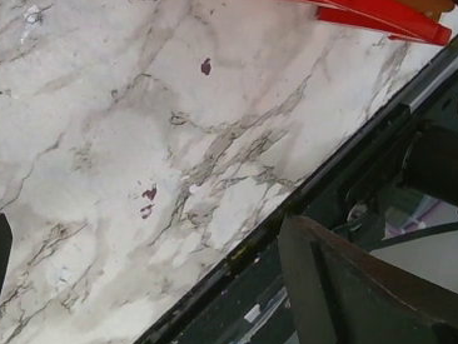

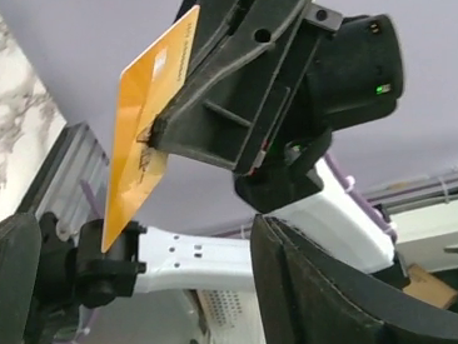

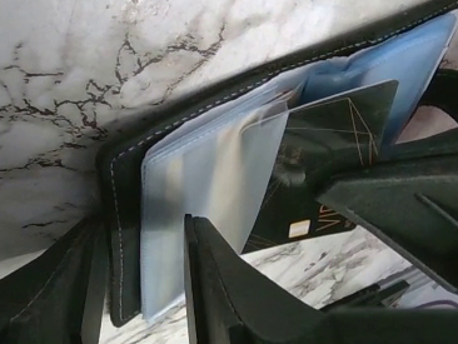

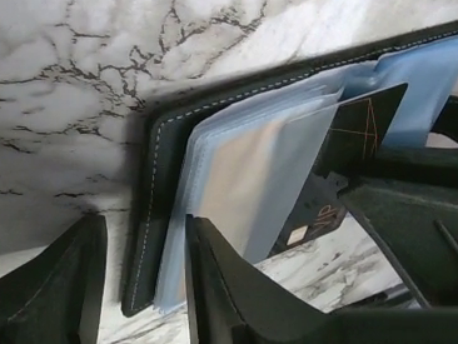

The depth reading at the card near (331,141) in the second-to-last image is 17 cm.
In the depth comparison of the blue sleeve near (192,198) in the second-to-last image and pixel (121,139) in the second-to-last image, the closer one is pixel (121,139) in the second-to-last image.
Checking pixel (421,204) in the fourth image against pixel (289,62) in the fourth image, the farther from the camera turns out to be pixel (421,204) in the fourth image.
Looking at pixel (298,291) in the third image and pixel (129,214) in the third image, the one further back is pixel (298,291) in the third image.
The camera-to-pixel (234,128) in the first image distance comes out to 31 cm.
